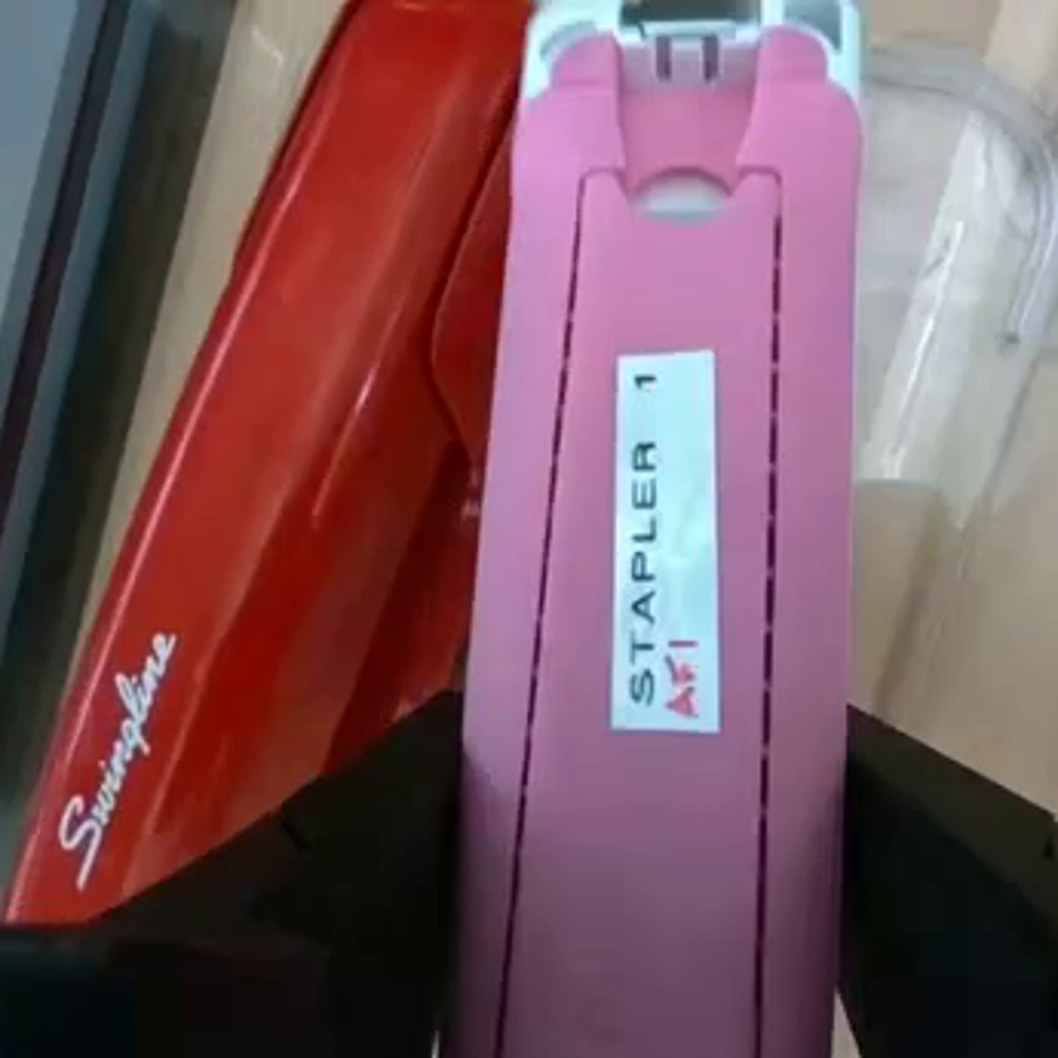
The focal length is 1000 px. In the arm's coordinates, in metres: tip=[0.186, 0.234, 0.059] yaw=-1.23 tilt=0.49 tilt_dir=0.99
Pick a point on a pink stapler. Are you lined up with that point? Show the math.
Pink stapler: at (654, 553)
Going straight down, the gripper lands at: (628, 734)
Gap right in the image ≈ 0.009 m
Gap up in the image ≈ 0.019 m
Image right, in the arm's axes = (cos(yaw), sin(yaw)) = (cos(-1.23), sin(-1.23)) = (0.334, -0.942)
Image up, in the arm's axes = (-sin(yaw), cos(yaw)) = (0.942, 0.334)
Move = gap right × image right + gap up × image up = 0.009 × (0.334, -0.942) + 0.019 × (0.942, 0.334) = (0.021, -0.002) m
New position = tip + move = (0.186, 0.234) + (0.021, -0.002) = (0.207, 0.232) m
Length of the move = √(0.021² + (-0.002)²) = 0.021 m
Lined up (within 0.02 m)? 0.021 ≥ 0.02, so no
